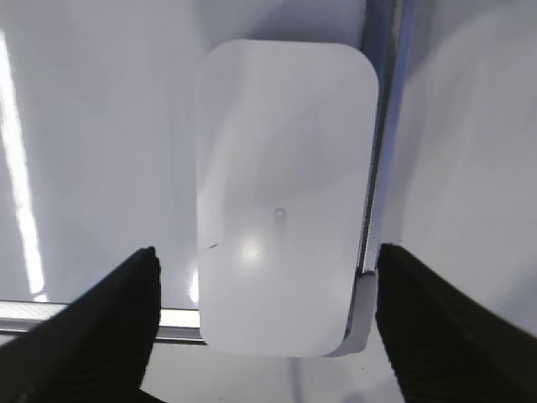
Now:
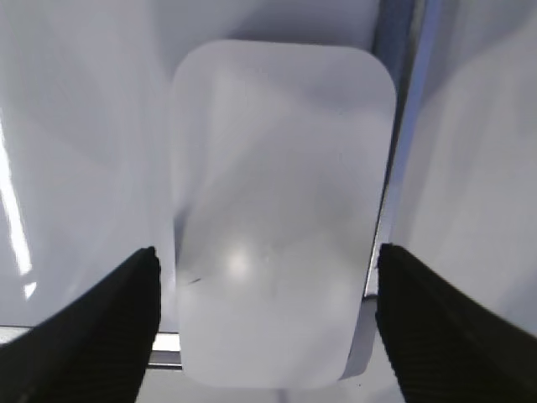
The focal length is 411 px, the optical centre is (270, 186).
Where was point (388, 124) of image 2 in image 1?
[373, 107]
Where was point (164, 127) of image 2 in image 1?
[188, 120]
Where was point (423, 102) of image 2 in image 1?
[409, 98]
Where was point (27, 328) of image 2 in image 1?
[63, 305]
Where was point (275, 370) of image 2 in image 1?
[283, 334]
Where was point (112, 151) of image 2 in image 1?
[144, 142]
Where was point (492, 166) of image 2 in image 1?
[474, 155]
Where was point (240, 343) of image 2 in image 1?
[251, 306]
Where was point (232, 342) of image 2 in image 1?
[245, 305]
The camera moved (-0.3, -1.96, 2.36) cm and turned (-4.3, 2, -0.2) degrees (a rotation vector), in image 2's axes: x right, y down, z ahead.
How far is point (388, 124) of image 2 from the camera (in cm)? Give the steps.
In image 1: (373, 107)
Lens distortion: small
With the camera's turn undone = (373, 107) rotated by (4.3, -2, 0.2) degrees = (360, 76)
Shift in y = 76 - 124 = -48 px
Pixels from centre = 76 - 186 = -110 px
Depth = (focal length × move down - pixels from centre × move ahead) / shift = (411 × (-1.96) - (-110) × 2.36) / (-48) = (-805.56 - (-259.6)) / (-48) = -545.96 / (-48) = 11.4 cm
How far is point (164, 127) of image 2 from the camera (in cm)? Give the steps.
In image 1: (188, 120)
Lens distortion: small
With the camera's turn undone = (188, 120) rotated by (4.3, -2, 0.2) degrees = (172, 87)
Shift in y = 87 - 127 = -40 px
Pixels from centre = 87 - 186 = -99 px
Depth = (focal length × move down - pixels from centre × move ahead) / shift = (411 × (-1.96) - (-99) × 2.36) / (-40) = (-805.56 - (-233.64)) / (-40) = -571.92 / (-40) = 14.3 cm
